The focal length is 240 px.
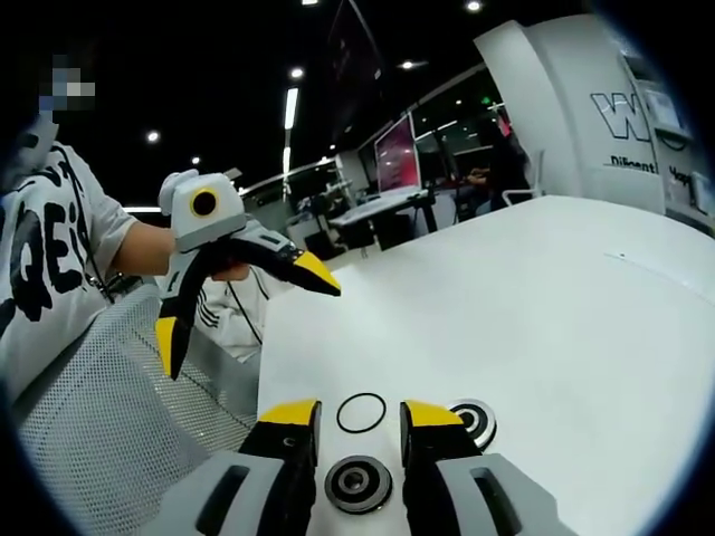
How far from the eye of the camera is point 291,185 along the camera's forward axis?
3.95m

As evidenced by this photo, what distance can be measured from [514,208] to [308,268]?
2.519 ft

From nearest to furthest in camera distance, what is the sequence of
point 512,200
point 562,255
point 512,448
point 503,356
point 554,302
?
point 512,448, point 503,356, point 554,302, point 562,255, point 512,200

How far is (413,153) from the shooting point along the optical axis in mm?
550

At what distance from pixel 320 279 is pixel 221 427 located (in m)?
0.17

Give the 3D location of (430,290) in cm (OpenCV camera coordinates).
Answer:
(10.3, 1.0, 33.6)

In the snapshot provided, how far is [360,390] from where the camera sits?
0.20 metres

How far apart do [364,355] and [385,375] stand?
0.04 meters

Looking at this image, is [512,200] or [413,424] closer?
[413,424]

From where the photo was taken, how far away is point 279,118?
2.57 m

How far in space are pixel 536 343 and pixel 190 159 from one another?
3827 millimetres

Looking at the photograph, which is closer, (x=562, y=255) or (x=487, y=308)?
(x=487, y=308)

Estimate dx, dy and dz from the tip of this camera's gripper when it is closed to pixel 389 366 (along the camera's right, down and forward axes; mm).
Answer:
(25, 20, 98)

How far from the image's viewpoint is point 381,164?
2.580 feet

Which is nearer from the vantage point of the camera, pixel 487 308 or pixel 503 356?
pixel 503 356

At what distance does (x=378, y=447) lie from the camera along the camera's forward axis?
0.14 meters

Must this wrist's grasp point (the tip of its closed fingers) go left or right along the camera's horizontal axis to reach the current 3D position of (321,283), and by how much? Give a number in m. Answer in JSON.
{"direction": "left", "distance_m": 0.035}

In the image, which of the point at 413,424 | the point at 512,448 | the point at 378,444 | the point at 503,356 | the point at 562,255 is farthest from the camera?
the point at 562,255

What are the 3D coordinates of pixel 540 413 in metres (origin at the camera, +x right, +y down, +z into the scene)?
(0.131, 0.094, 0.115)

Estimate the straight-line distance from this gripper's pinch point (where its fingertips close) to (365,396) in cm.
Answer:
8.1

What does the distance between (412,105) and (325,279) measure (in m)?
3.88

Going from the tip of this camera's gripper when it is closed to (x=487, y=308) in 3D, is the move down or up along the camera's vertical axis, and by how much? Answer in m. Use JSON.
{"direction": "up", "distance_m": 0.033}

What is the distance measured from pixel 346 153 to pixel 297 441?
15.779 feet

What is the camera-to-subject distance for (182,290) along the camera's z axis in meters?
0.15

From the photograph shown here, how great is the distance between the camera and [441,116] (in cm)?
280.0

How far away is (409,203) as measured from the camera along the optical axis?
0.62 metres

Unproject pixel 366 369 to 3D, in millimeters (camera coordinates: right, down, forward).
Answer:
(7, 86, 229)
